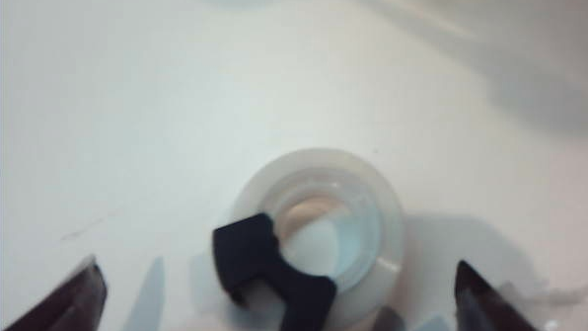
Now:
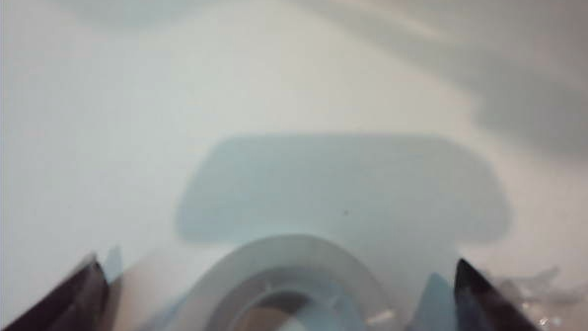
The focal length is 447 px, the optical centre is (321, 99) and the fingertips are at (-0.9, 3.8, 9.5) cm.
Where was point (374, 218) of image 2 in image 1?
[400, 159]
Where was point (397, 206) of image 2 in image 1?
[419, 153]
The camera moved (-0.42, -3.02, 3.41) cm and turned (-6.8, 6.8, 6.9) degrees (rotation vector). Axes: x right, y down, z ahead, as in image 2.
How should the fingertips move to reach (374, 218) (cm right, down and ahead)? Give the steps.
Same point in image 1: (400, 159)
Lens distortion: small
Corrected for the turn = (400, 159) rotated by (6.8, -6.8, -6.9) degrees = (349, 99)
Shift in y = 99 - 218 = -119 px
Pixels from centre = 99 - 99 = 0 px
Depth = (focal length * move down - pixels from centre * move ahead) / shift = (447 * (-3.02) - 0 * 3.41) / (-119) = (-1349.94 - 0) / (-119) = -1349.94 / (-119) = 11.3 cm
Right of the camera = (x - centre x) * depth / focal length = (374 - 321) * 11.3 / 447 = 1.3 cm
Down from the camera = (y - centre y) * depth / focal length = (218 - 99) * 11.3 / 447 = 3.0 cm
Offset = (right, down, depth) - fingertips = (1.3, 3.0, 11.3) - (-0.9, 3.8, 9.5) = (2.2, -0.8, 1.8) cm
Would closing now pinch that exact spot? no
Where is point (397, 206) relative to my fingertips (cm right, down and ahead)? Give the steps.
Same point in image 1: (419, 153)
Lens distortion: small
Corrected for the turn = (419, 153) rotated by (6.8, -6.8, -6.9) degrees = (367, 91)
Shift in y = 91 - 206 = -115 px
Pixels from centre = 91 - 99 = -8 px
Depth = (focal length * move down - pixels from centre * move ahead) / shift = (447 * (-3.02) - (-8) * 3.41) / (-115) = (-1349.94 - (-27.28)) / (-115) = -1322.66 / (-115) = 11.5 cm
Right of the camera = (x - centre x) * depth / focal length = (397 - 321) * 11.5 / 447 = 2.0 cm
Down from the camera = (y - centre y) * depth / focal length = (206 - 99) * 11.5 / 447 = 2.8 cm
Offset = (right, down, depth) - fingertips = (2.0, 2.8, 11.5) - (-0.9, 3.8, 9.5) = (2.9, -1.0, 2.0) cm
Would closing now pinch that exact spot? no
